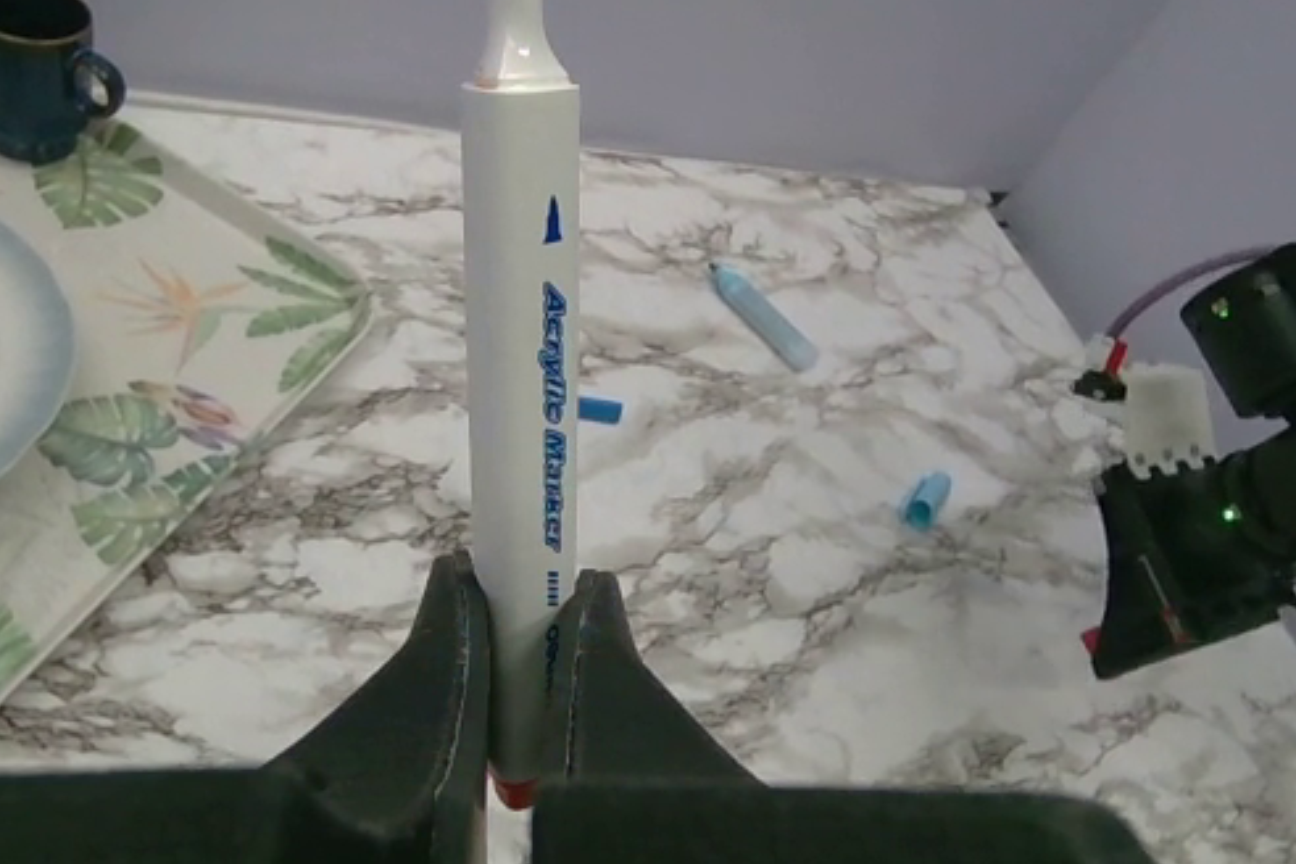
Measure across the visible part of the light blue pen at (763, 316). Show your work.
True span ~ 10.2 cm
Opposite edges: (710, 264), (811, 364)
Span in the image = sqrt((811 - 710)**2 + (364 - 264)**2) = 142 px
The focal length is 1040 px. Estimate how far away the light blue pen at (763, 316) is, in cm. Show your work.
Depth = focal length * true span / span in the image = 1040 * 10.2 / 142 = 74.7 cm
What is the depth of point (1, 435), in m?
0.432
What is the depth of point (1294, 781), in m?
0.648
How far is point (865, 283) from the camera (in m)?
0.810
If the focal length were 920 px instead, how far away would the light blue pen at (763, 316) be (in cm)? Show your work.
Depth = focal length * true span / span in the image = 920 * 10.2 / 142 = 66.1 cm
